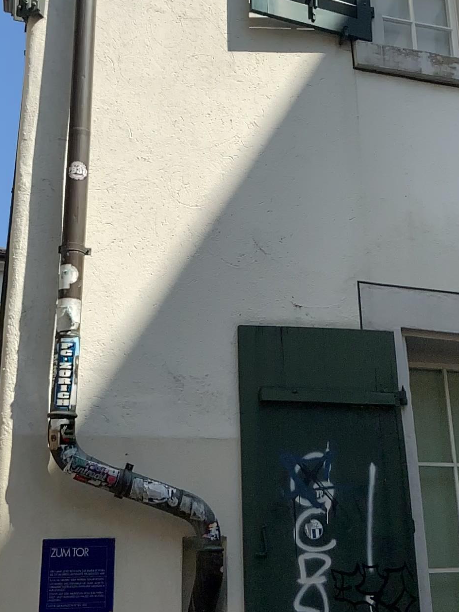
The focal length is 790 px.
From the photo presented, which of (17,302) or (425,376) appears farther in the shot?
(425,376)

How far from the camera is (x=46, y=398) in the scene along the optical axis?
3.30m

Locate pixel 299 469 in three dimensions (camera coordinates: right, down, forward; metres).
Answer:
(0.30, 0.71, 3.49)

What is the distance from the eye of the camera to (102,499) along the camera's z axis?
3.22 meters

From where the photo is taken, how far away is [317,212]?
392cm

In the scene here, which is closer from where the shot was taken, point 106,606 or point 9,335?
point 106,606

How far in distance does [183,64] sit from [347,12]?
105 cm

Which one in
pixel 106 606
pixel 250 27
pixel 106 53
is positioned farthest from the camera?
pixel 250 27

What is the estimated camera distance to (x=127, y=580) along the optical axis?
10.4 ft

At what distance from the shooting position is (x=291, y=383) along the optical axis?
11.8ft

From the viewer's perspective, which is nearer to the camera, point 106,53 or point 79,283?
point 79,283

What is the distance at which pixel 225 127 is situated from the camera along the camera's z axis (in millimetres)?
3921

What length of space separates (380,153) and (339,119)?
277mm

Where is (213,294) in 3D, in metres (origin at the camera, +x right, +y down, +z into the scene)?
(-0.07, -0.05, 3.66)

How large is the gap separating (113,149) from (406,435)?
6.38 ft

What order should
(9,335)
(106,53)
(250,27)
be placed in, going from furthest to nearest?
(250,27) → (106,53) → (9,335)

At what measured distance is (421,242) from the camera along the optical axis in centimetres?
403

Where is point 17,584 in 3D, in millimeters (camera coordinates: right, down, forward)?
(-806, 1053, 3070)

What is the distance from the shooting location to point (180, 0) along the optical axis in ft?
13.3

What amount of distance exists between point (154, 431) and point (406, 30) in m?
2.77

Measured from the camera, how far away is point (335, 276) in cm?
385

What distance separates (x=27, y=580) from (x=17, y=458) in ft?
1.51

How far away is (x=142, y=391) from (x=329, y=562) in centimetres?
106
